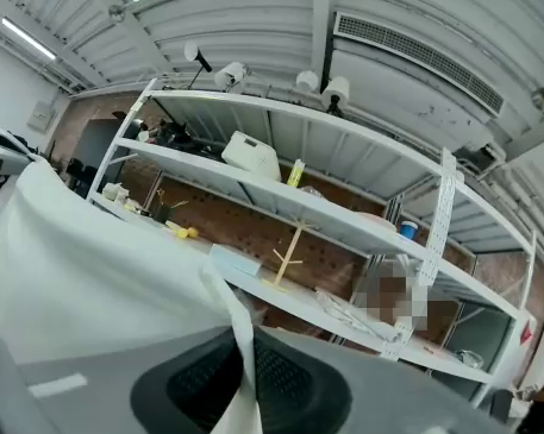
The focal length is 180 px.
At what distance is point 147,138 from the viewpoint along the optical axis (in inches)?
38.60

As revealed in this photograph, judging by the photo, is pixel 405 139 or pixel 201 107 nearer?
pixel 201 107

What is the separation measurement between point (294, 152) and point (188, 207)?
3.226 ft

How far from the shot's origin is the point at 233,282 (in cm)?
68.7

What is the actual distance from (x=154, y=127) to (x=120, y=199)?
551 millimetres

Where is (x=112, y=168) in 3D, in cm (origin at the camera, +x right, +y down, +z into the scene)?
(-120.5, -41.7, 106.3)

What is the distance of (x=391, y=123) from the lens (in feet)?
4.45

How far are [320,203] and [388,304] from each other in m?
1.10

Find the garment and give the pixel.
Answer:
[73, 284]

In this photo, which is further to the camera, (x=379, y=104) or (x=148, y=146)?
(x=379, y=104)

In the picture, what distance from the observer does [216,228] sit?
4.643ft

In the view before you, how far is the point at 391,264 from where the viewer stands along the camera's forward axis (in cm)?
123.6

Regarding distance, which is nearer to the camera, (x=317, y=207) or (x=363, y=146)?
(x=317, y=207)

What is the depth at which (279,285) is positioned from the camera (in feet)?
2.69

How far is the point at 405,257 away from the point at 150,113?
279.4 centimetres

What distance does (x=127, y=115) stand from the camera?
3.199ft

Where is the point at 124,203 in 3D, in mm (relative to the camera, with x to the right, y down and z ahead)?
(-953, -111, 948)

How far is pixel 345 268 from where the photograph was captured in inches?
50.14
